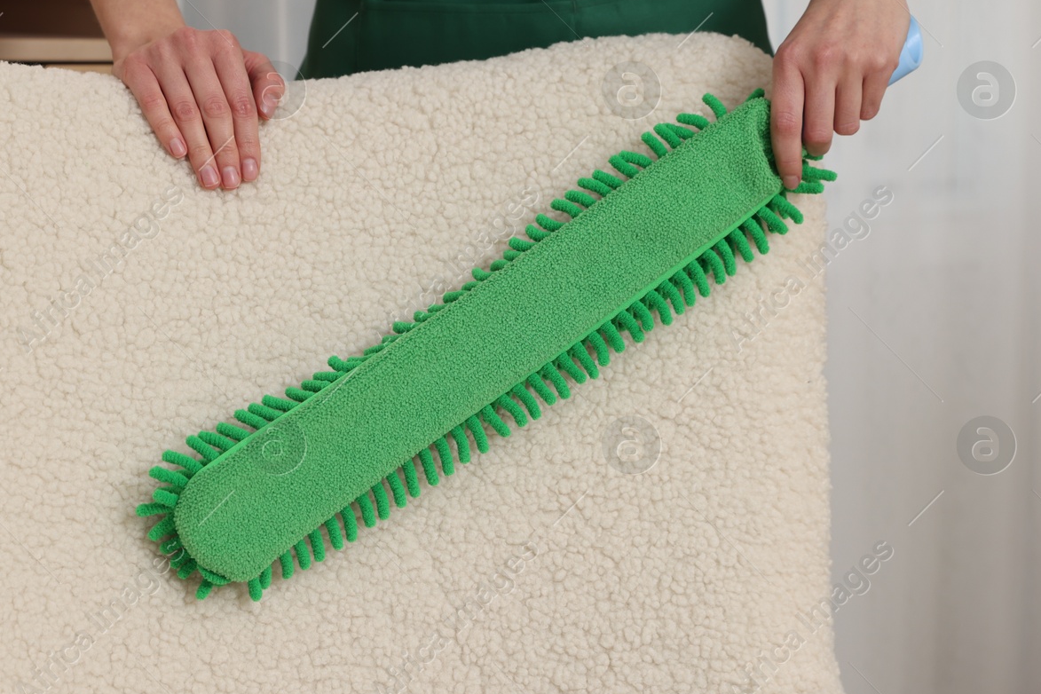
Is the green microfiber duster at (x=479, y=351) more than 5 cm wide, edge to edge?
Answer:
Yes
Find the depth of the green microfiber duster at (x=479, y=351). (in centimetres)
Answer:
92.3
Along its longest axis, how long is the green microfiber duster at (x=479, y=351), in centimetres?
Answer:
46.0
